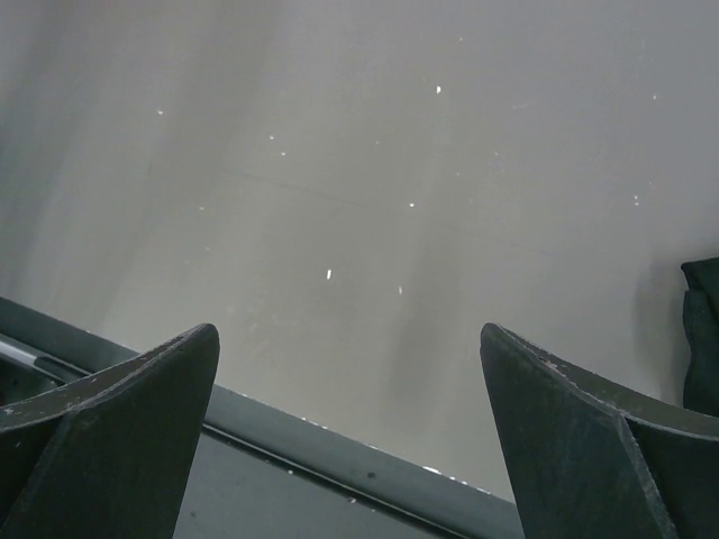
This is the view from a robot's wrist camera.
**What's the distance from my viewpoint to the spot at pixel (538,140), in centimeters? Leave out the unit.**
35

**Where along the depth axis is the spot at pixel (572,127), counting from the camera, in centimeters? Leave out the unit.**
35

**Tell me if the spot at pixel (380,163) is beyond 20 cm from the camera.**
Yes.

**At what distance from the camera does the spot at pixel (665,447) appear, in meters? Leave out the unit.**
0.06

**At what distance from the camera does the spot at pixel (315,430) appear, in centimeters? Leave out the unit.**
35

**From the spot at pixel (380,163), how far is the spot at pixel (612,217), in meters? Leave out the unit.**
0.19

